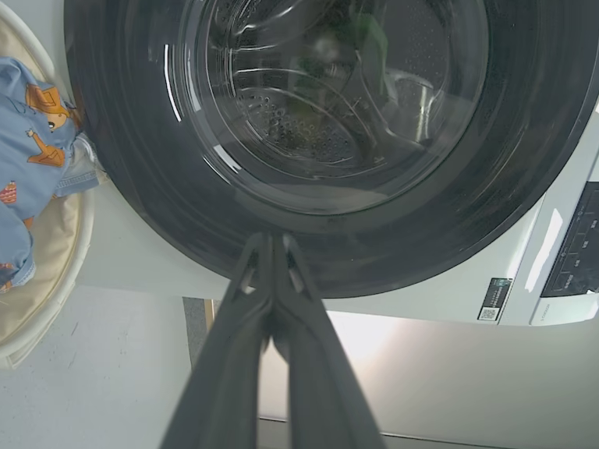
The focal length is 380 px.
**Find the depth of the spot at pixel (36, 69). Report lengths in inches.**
13.9

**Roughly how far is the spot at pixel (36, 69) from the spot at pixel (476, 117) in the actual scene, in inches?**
17.3

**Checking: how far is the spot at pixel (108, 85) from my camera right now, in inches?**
14.3

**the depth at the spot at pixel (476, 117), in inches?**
15.1

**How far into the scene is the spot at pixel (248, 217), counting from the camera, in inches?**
17.3

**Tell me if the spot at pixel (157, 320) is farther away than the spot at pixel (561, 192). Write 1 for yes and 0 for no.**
1

